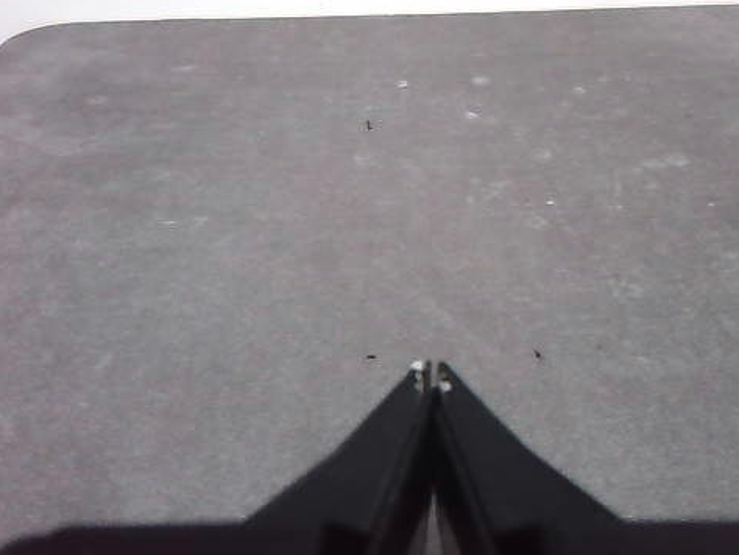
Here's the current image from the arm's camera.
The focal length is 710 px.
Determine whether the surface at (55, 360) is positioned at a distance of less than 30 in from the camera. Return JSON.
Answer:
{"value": true}
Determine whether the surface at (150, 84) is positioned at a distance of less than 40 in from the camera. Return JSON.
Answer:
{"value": true}
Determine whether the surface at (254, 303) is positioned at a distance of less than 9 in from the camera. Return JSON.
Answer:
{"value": false}
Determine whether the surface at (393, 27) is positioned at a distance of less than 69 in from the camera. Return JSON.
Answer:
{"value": true}
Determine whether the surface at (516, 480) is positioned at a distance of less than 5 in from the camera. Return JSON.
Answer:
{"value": true}
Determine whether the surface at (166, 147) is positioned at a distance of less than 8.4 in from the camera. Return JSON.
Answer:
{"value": false}
